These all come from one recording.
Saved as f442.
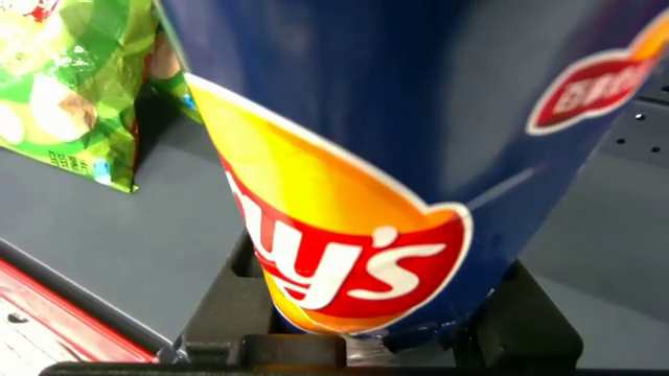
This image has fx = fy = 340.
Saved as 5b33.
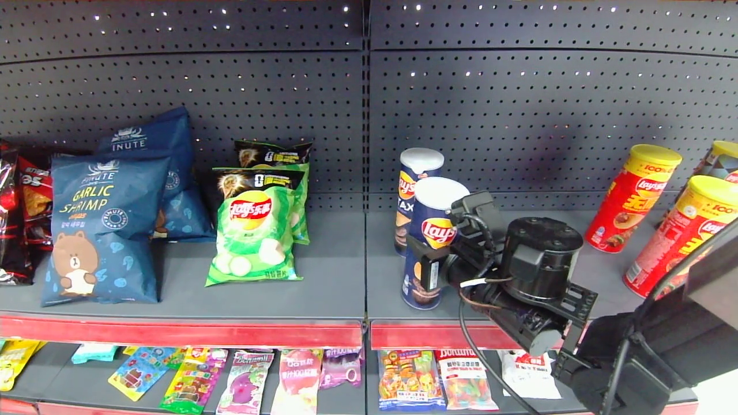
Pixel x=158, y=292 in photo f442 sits 9.1 in from the camera.
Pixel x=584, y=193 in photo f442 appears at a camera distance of 10.3 in.
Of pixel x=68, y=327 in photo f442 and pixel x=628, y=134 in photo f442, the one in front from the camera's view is pixel x=68, y=327 in photo f442.
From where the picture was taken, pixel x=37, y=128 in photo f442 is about 10.4 in away.
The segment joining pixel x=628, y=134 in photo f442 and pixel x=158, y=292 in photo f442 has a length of 15.1 in.
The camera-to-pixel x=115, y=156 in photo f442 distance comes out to 11.0 in.
